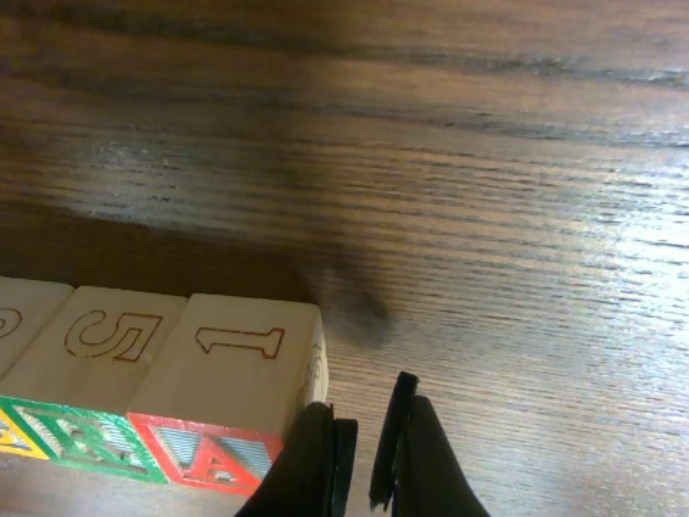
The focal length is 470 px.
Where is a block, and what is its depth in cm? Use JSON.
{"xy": [65, 389], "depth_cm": 8.7}
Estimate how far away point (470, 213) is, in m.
0.077
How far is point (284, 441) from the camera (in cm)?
7.9
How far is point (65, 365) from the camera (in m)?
0.091
